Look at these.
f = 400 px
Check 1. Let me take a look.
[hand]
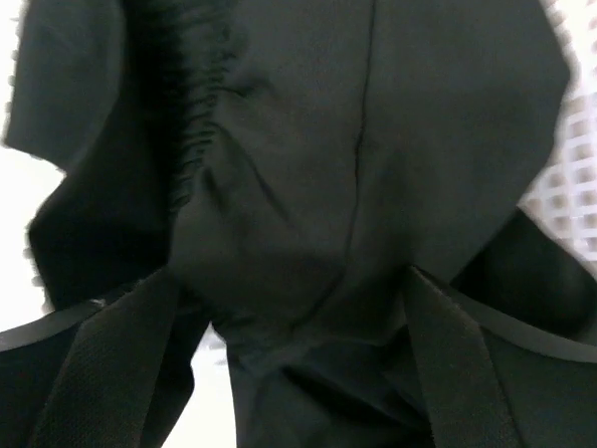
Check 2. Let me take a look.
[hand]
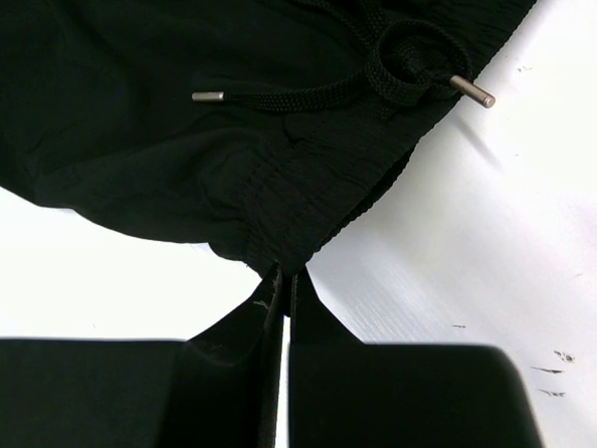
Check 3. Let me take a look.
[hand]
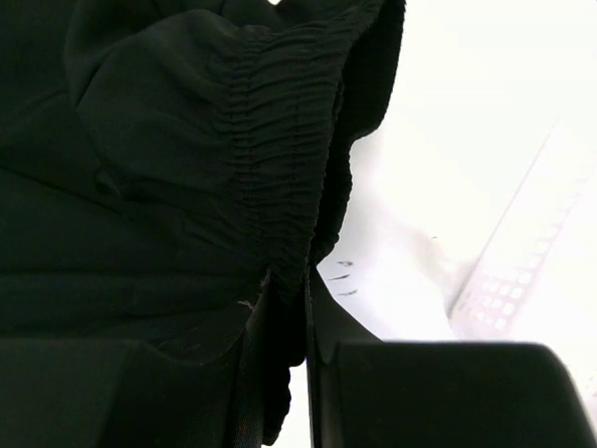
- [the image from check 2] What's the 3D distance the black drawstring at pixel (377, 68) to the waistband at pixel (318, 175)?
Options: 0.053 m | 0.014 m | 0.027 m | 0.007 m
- 0.053 m
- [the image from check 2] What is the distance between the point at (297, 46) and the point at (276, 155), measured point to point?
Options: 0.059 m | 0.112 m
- 0.059 m
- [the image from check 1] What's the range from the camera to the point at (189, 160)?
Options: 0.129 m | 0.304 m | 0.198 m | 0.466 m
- 0.129 m
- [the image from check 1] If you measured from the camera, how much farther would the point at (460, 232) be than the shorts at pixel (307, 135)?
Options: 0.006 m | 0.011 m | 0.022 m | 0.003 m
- 0.022 m
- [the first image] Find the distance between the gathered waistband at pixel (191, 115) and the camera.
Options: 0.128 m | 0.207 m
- 0.128 m
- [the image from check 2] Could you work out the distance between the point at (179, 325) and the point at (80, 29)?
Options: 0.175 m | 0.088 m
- 0.175 m
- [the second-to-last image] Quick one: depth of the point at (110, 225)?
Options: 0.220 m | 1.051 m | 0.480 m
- 0.220 m
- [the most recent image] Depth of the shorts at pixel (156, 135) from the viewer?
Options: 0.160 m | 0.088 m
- 0.160 m
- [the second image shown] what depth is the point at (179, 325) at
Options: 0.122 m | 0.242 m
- 0.242 m
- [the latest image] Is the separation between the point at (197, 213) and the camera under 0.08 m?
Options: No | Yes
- No
